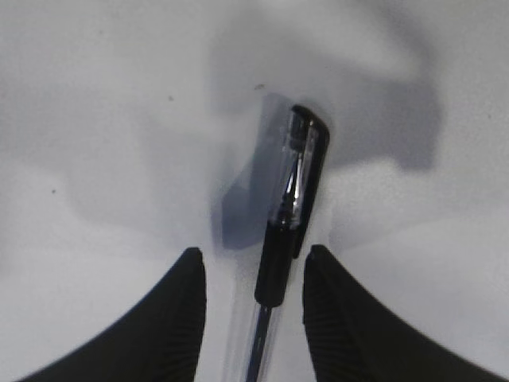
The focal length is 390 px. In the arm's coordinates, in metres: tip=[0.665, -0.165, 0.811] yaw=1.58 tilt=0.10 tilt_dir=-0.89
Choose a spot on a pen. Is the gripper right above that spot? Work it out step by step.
Pen: at (306, 139)
Where the gripper would land: (254, 233)
Offset right in the picture ≈ 0.014 m
Offset up in the picture ≈ 0.036 m
Picture right, in the arm's axes = (cos(yaw), sin(yaw)) = (cos(1.58), sin(1.58)) = (-0.009, 1.000)
Picture up, in the arm's axes = (-sin(yaw), cos(yaw)) = (-1.000, -0.009)
Move = offset right × picture right + offset up × picture up = 0.014 × (-0.009, 1.000) + 0.036 × (-1.000, -0.009) = (-0.036, 0.014) m
Target = tip + move = (0.665, -0.165) + (-0.036, 0.014) = (0.629, -0.151) m
Distance to move = √((-0.036)² + 0.014²) = 0.039 m
Lined up (within 0.02 m)? 0.039 ≥ 0.02, so no
